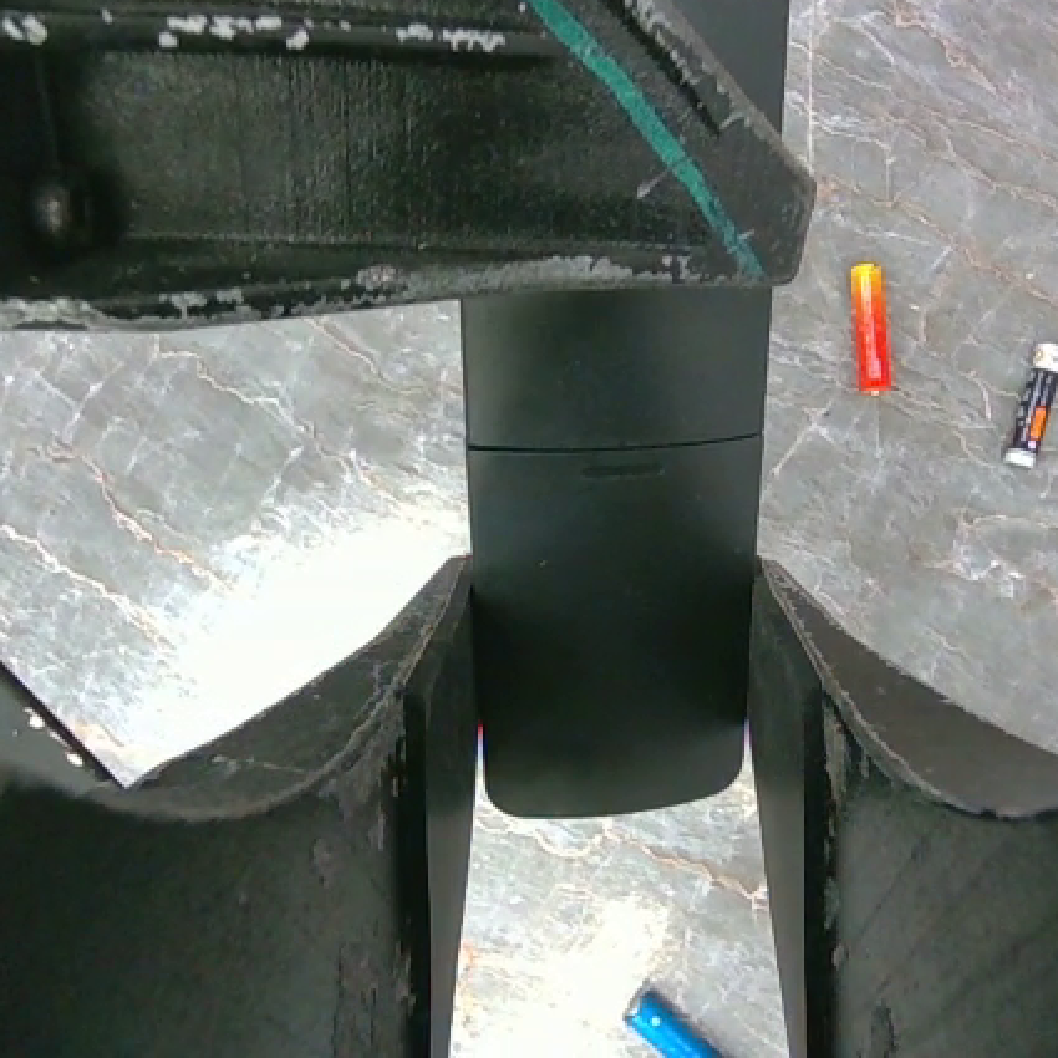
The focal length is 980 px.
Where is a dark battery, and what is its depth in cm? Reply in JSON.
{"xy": [1034, 411], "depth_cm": 31.7}
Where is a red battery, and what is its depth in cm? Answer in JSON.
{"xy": [872, 354], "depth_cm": 32.2}
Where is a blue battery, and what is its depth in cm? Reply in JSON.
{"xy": [650, 1014], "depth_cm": 30.2}
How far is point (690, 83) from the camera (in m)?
0.094
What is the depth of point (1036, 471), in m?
0.324
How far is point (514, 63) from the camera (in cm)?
8.9
